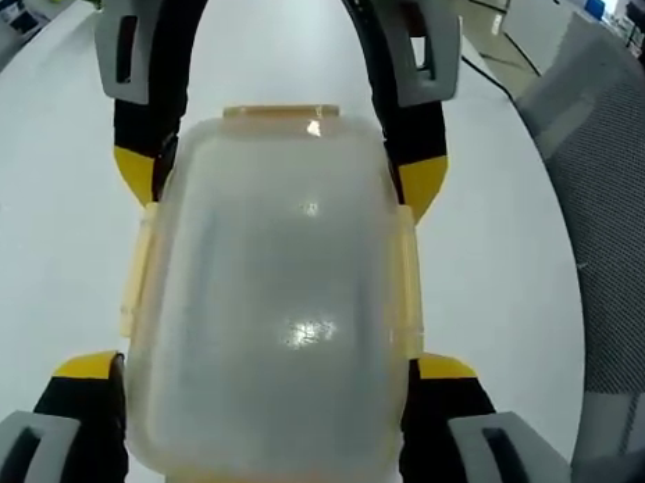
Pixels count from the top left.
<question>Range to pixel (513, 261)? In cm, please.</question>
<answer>~19.1 centimeters</answer>
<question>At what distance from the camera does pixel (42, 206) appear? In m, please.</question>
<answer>~0.196 meters</answer>
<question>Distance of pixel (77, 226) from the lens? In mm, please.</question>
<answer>~190 millimeters</answer>
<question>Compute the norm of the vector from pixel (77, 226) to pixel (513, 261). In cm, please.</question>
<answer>~35.8 centimeters</answer>
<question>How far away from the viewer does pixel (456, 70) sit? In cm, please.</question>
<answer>~7.7 centimeters</answer>
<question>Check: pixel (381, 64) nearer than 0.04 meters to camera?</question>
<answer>nope</answer>
